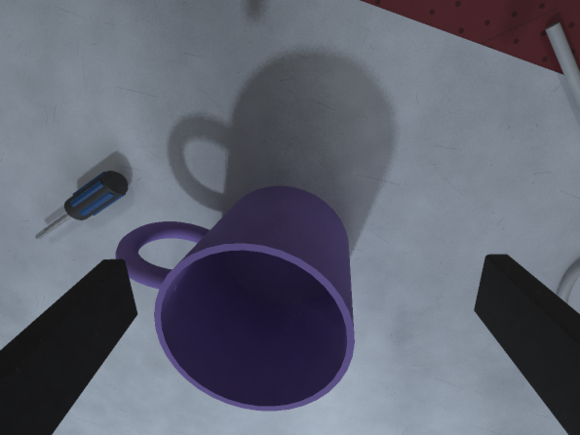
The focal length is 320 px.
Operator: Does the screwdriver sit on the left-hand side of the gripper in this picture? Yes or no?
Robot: Yes.
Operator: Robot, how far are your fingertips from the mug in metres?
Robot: 0.128
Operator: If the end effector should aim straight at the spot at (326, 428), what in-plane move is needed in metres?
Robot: 0.019 right, 0.205 down
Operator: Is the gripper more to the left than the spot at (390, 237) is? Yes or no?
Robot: Yes.
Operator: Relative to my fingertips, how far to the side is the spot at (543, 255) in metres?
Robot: 0.145 right
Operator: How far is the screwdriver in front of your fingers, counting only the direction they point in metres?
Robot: 0.099
